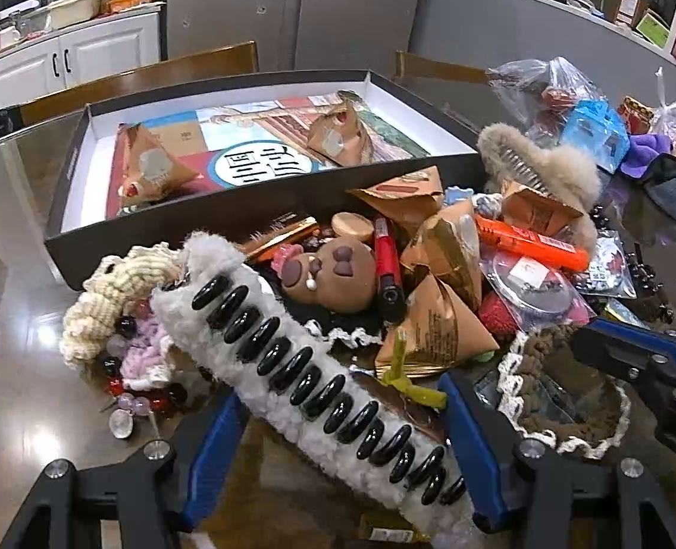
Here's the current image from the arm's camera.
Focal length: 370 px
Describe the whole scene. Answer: A shiny dark table is covered with a jumble of hair accessories, brown paper-like packets, pens and plastic-wrapped items. Behind the pile sits an open box with a black outside and white inside, holding a colorful printed sheet and two of the packets. Wooden chairs and white cabinets are visible in the background.
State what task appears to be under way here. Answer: A gripper seems to be picking up a fluffy hair clip from a pile of small items on a table, possibly to sort them into a box.
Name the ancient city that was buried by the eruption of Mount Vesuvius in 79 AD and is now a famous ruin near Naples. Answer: The city was Pompeii.
How far away does the open black box near 248,216 sit from the point where this was shot (m)? Return JSON. Answer: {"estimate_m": 0.191}
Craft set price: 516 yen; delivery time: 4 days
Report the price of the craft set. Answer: 516 yen
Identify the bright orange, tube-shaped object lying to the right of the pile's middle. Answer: It looks like an orange highlighter or marker pen.
